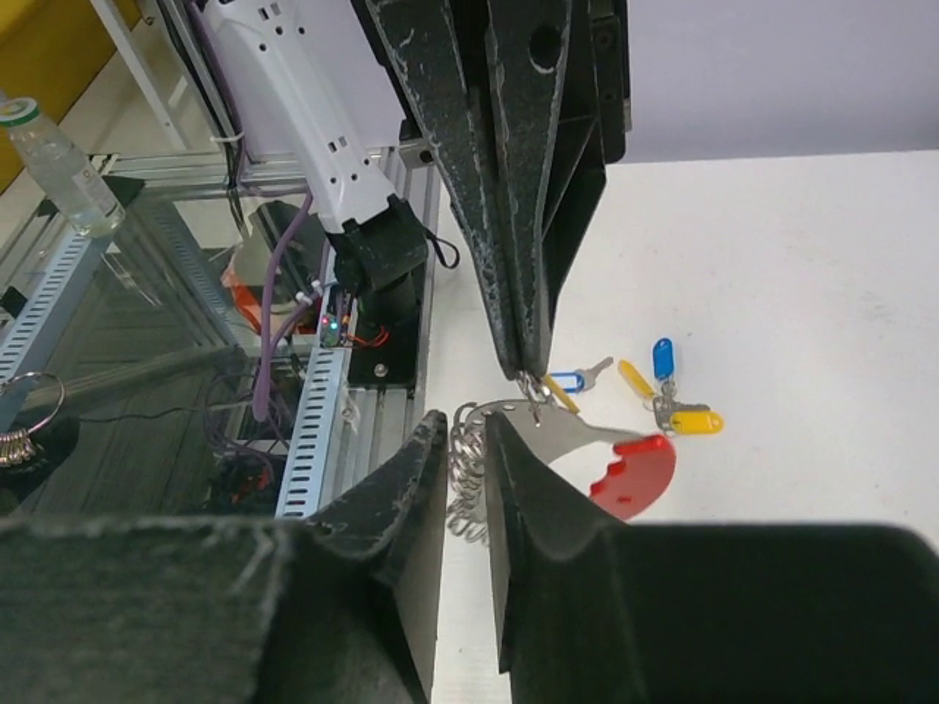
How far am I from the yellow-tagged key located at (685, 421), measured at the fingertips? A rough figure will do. 17 inches
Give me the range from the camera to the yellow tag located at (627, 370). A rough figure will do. 22 inches
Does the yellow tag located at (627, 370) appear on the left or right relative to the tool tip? right
